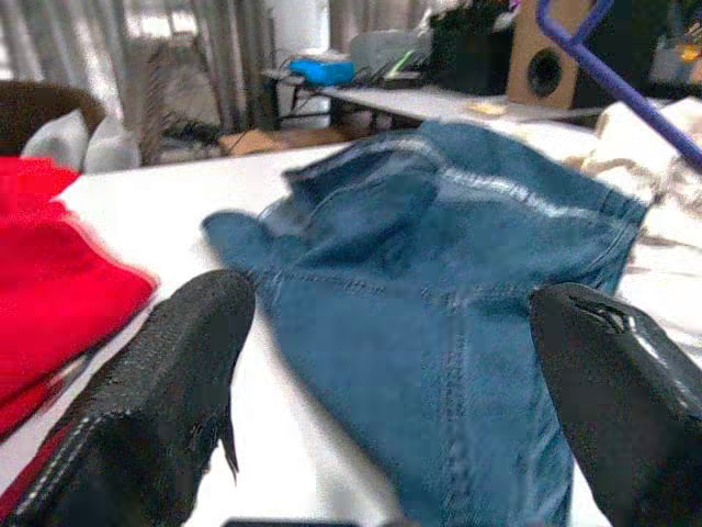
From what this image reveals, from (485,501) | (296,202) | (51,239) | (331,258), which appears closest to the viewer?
(485,501)

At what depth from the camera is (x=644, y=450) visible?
0.064m

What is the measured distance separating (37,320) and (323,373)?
0.159 metres

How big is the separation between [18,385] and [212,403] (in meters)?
0.204

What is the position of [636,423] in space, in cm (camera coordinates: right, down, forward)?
(4.2, 2.3, 6.6)

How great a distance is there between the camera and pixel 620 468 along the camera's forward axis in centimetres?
6.9

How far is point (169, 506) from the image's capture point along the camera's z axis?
0.067 m

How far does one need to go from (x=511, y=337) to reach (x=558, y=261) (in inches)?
3.33

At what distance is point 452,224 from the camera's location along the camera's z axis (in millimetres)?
370

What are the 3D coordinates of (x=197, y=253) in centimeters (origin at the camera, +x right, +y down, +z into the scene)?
(-14.5, -1.1, 41.1)

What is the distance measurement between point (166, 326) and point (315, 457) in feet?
0.547

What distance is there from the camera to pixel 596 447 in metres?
0.076

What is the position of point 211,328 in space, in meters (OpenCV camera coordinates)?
(-0.025, 0.011, 0.077)

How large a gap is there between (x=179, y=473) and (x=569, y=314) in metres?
0.072

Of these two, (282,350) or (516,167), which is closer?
(282,350)

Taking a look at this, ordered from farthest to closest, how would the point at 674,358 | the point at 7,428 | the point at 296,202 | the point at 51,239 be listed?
the point at 296,202 → the point at 51,239 → the point at 7,428 → the point at 674,358

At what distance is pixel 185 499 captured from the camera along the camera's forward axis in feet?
0.228

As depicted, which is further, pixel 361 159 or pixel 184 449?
pixel 361 159

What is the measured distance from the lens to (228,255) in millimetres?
378

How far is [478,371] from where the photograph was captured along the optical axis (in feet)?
0.786

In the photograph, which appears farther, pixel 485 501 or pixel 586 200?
pixel 586 200

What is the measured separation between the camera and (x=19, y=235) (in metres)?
0.268

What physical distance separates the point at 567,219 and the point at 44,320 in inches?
14.25
